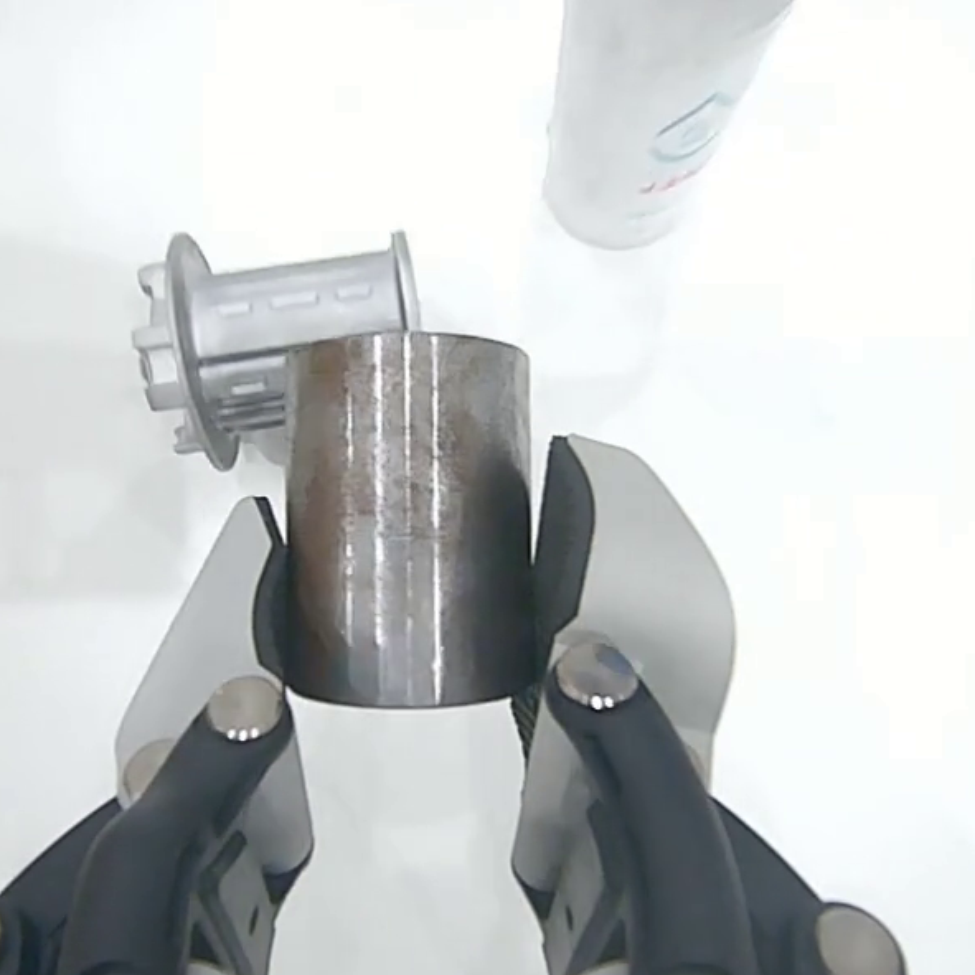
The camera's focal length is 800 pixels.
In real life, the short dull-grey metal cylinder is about 2.0 inches long.
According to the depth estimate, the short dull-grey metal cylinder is 4.3 inches from the camera.
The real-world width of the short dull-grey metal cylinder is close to 1.3 inches.
